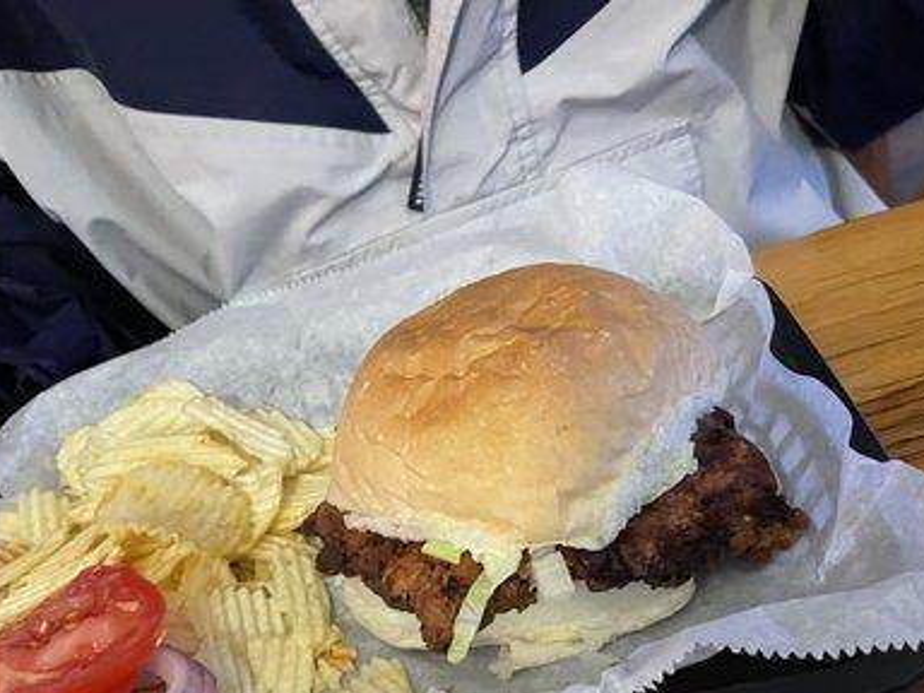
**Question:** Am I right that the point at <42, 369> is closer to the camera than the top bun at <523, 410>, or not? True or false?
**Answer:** false

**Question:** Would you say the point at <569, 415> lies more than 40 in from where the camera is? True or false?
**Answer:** false

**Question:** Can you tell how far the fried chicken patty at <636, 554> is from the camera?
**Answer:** around 50.9 cm

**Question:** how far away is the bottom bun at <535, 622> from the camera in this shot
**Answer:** around 52.3 cm

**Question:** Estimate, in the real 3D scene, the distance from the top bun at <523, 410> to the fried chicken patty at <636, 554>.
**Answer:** around 5.1 cm

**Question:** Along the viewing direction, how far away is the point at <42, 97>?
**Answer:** around 67.2 cm

